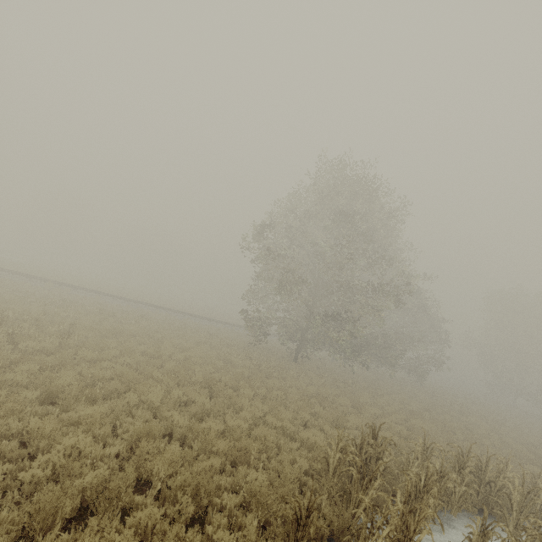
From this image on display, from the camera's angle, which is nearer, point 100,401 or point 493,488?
point 100,401

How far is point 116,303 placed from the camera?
85.8 feet

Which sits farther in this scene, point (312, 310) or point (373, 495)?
point (312, 310)

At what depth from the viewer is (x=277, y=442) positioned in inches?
348

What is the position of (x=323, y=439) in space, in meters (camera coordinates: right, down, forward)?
(1.91, 6.06, 9.77)

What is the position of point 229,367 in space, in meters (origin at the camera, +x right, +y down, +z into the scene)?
(-2.47, 5.77, 16.28)

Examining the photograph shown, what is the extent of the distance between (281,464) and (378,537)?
3272 millimetres

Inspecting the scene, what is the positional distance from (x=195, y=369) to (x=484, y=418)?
24.6 metres

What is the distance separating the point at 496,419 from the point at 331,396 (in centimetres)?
1915

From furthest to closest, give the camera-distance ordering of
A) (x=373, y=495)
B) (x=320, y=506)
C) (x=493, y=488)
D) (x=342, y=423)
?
(x=342, y=423), (x=493, y=488), (x=320, y=506), (x=373, y=495)

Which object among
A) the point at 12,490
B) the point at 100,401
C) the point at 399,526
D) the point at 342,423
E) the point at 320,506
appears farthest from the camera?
the point at 342,423

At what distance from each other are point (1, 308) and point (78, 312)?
12.0 feet

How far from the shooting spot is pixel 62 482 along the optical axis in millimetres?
4871

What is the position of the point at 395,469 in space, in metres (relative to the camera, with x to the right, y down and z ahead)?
(3.98, 6.33, 8.63)

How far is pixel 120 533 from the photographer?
444 cm

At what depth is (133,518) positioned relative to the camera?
15.4 feet

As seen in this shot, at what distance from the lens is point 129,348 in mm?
13062

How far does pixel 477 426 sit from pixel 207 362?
1940 cm

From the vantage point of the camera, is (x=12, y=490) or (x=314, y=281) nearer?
(x=12, y=490)

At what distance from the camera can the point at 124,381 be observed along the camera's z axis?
966cm

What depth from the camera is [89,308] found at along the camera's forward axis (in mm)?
21078
